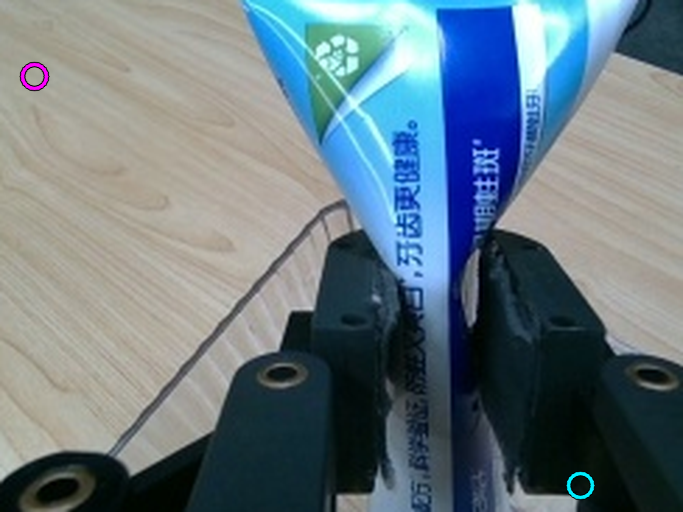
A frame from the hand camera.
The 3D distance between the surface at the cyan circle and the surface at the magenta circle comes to 43.2 cm.
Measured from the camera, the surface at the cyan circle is 7.6 cm away.
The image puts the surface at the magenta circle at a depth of 41.1 cm.
